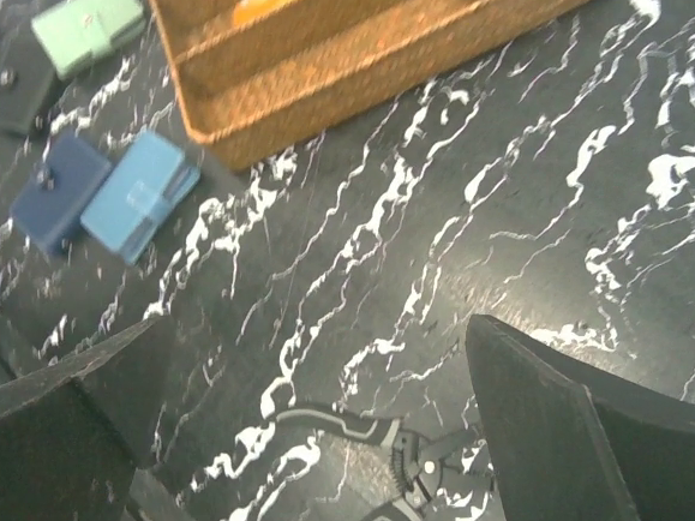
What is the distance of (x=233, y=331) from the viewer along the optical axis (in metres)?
0.43

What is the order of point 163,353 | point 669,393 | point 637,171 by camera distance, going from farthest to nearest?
point 637,171 > point 669,393 > point 163,353

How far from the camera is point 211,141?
40.0cm

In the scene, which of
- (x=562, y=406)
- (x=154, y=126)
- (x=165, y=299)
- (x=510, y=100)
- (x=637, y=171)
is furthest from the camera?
(x=154, y=126)

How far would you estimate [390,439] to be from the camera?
1.207 feet

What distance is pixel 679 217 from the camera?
1.188ft

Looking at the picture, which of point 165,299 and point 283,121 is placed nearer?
point 283,121

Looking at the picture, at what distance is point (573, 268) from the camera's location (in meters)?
0.37

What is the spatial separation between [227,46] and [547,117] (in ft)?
0.87

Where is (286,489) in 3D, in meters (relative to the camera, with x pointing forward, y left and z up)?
(0.390, 0.046, -0.172)

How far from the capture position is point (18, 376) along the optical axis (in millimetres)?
477

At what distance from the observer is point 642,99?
1.265 ft

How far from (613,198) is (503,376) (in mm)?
306

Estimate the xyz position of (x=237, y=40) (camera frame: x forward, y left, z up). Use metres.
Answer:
(0.426, 0.092, 0.182)

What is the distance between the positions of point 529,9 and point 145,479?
47.5 centimetres

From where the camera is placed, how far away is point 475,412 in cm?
36.8

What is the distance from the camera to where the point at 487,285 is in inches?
15.15

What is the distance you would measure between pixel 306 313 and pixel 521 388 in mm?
314

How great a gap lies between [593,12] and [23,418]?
18.30 inches

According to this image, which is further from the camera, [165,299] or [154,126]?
[154,126]

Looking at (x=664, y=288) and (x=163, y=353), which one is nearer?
(x=163, y=353)

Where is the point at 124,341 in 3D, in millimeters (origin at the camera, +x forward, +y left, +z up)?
(117, 51, -19)
